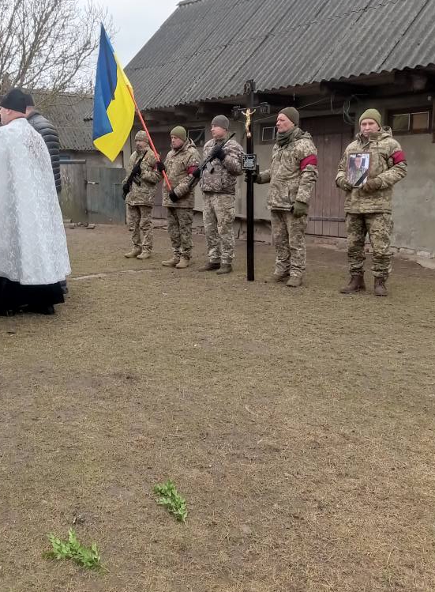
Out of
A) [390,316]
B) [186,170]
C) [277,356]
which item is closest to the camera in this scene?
[277,356]

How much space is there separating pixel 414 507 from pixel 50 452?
64.1 inches

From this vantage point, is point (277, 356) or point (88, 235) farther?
point (88, 235)

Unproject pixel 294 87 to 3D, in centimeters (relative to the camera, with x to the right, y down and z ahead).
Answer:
(120, -326, 828)

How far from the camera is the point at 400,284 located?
6.33 metres

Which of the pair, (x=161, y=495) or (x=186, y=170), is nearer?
(x=161, y=495)

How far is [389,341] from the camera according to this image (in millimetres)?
4261

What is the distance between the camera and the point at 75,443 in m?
2.63

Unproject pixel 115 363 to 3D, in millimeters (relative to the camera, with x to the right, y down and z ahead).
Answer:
(-712, 466, 3707)

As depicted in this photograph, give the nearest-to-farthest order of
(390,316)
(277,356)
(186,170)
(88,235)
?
1. (277,356)
2. (390,316)
3. (186,170)
4. (88,235)

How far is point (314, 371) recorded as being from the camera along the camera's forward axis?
3610 millimetres

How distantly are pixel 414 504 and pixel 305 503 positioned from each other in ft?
1.44

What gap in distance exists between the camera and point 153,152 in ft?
22.9

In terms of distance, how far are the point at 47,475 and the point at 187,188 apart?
16.1 ft

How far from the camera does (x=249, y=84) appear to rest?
19.5ft

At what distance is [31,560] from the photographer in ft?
6.14

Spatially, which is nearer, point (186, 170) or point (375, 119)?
point (375, 119)

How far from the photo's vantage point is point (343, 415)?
118 inches

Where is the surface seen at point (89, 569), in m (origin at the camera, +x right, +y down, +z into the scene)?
(-0.44, 0.94, 1.85)

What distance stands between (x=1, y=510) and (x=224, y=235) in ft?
16.3

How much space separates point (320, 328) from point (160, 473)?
97.8 inches

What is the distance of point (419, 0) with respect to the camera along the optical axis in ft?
25.6

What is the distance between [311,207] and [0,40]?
13.6 meters
